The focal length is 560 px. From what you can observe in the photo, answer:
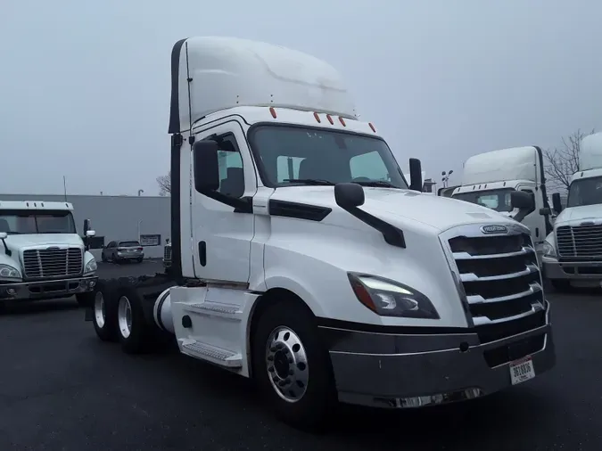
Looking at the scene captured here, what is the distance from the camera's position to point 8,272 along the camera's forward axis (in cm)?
1241

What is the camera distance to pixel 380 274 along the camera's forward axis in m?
4.06

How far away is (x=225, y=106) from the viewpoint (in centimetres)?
611

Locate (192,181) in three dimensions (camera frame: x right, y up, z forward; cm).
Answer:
(-119, 48, 613)

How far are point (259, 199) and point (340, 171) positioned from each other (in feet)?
3.22

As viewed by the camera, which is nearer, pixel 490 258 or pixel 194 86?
pixel 490 258

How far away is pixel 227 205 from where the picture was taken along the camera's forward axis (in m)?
5.43

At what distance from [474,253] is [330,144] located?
214 cm

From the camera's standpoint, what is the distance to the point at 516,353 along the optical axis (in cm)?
421

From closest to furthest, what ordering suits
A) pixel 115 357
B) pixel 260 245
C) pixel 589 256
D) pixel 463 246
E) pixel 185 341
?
pixel 463 246 → pixel 260 245 → pixel 185 341 → pixel 115 357 → pixel 589 256

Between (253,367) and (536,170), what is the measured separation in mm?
12938

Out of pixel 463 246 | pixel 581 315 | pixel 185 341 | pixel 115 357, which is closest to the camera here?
pixel 463 246

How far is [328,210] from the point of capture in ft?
15.0

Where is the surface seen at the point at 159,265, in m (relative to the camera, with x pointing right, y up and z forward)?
(-8.50, -2.38, 33.62)

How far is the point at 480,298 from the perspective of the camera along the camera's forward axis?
408 cm

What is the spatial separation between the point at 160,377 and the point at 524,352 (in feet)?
13.2

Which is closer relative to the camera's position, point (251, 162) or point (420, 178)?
point (251, 162)

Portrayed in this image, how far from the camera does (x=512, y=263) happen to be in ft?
14.5

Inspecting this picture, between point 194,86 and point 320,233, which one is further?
point 194,86

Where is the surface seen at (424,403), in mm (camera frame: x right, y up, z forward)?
(842, -1208, 3809)

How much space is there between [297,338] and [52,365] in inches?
170

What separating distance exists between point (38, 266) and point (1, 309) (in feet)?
6.90

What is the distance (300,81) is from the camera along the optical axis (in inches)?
252
